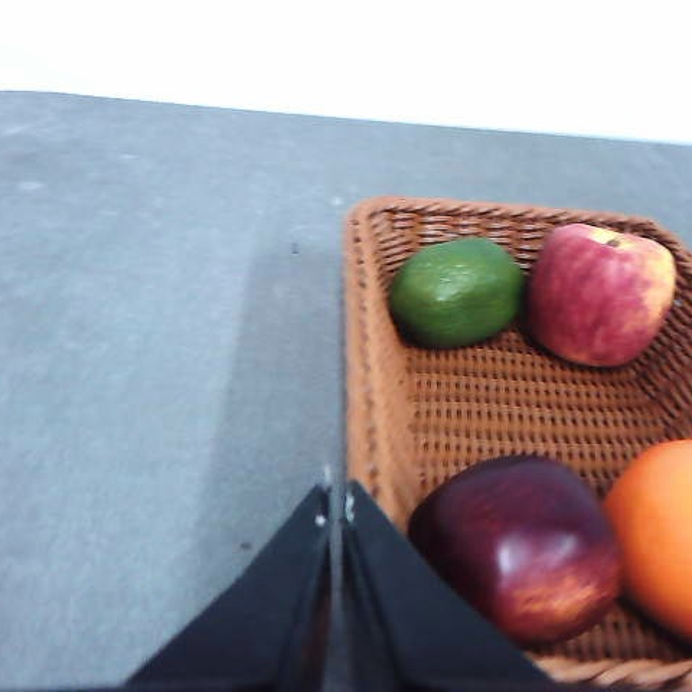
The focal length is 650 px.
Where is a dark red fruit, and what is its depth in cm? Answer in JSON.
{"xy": [519, 545], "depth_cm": 19.8}
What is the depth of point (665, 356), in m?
0.351
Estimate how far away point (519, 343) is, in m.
0.378
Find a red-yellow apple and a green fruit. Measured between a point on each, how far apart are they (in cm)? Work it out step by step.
Red-yellow apple: pixel (599, 293), depth ≈ 32.4 cm
Green fruit: pixel (454, 293), depth ≈ 33.3 cm
Offset across the image ≈ 6.9 cm
Depth offset = 33.3 - 32.4 = 0.9 cm
Distance = sqrt(offset across the image^2 + depth offset^2) = sqrt(6.9^2 + 0.9^2) = 7.0 cm
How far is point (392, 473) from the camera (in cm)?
24.1
